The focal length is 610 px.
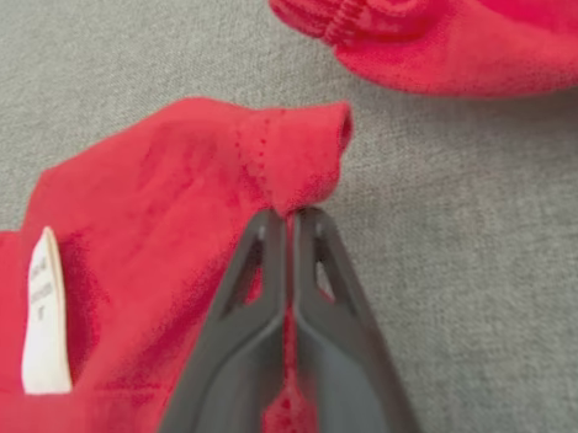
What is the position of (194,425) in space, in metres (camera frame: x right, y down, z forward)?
(-0.010, 0.022, 0.066)

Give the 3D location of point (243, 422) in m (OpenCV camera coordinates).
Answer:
(-0.005, 0.023, 0.069)

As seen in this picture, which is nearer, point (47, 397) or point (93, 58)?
point (47, 397)

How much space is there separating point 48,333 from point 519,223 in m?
0.11

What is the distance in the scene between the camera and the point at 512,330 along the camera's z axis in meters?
0.10

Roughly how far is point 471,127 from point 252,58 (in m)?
0.07

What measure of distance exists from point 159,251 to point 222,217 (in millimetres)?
18

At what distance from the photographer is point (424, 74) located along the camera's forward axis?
0.353 feet

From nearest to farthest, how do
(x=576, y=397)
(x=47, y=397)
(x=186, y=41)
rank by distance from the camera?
(x=576, y=397), (x=47, y=397), (x=186, y=41)

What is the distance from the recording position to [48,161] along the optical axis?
0.641 feet

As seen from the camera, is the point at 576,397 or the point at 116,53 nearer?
the point at 576,397

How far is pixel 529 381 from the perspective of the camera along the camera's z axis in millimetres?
100

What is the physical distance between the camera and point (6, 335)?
0.526 ft

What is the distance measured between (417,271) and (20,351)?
102 mm

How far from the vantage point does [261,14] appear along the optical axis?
0.17m

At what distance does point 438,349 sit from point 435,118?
4.8cm

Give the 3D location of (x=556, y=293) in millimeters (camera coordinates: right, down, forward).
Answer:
(44, 13, 103)

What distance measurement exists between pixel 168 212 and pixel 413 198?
5.3cm

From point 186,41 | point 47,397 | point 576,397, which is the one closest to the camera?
point 576,397

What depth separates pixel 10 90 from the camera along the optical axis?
0.24 m

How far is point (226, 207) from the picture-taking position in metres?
0.12

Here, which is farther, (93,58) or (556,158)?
(93,58)

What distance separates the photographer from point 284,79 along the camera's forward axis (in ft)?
0.51
